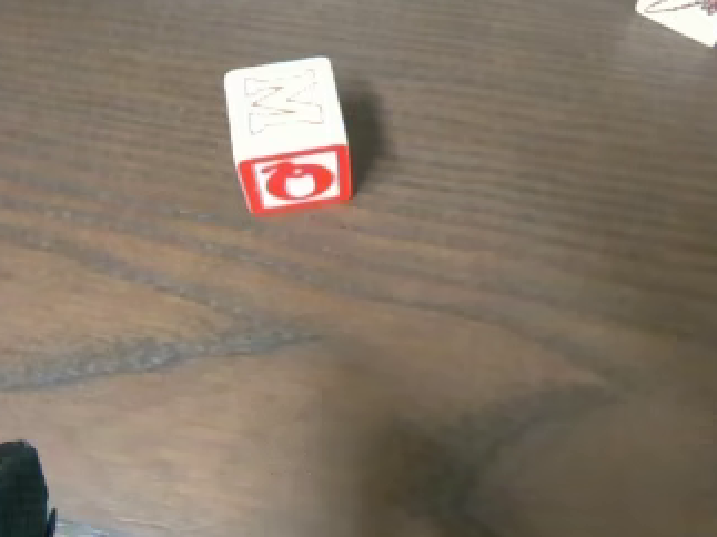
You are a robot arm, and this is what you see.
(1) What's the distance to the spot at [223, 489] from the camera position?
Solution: 7.1 inches.
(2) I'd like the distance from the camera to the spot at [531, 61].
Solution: 9.2 inches.
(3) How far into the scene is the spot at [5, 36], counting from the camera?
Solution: 9.6 inches.
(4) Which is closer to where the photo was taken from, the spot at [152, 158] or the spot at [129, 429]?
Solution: The spot at [129, 429].
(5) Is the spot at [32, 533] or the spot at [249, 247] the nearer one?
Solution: The spot at [32, 533].
